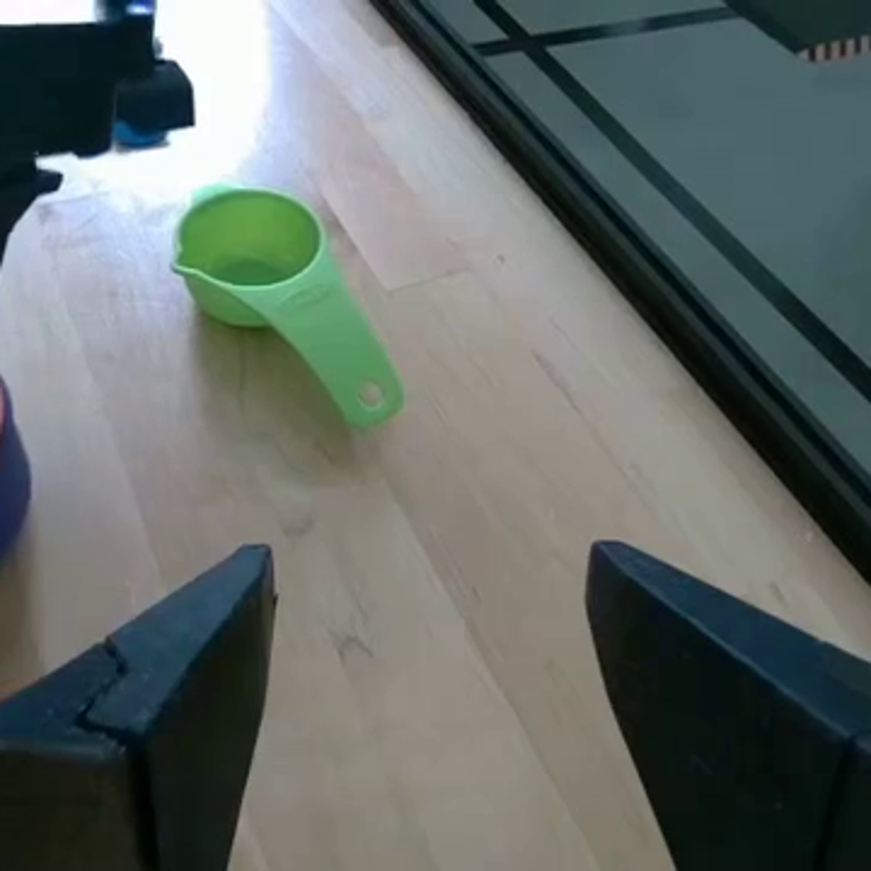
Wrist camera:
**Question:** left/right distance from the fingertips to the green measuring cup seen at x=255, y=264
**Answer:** 0.057 meters to the left

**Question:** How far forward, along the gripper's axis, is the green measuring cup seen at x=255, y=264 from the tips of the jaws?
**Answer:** 0.280 meters

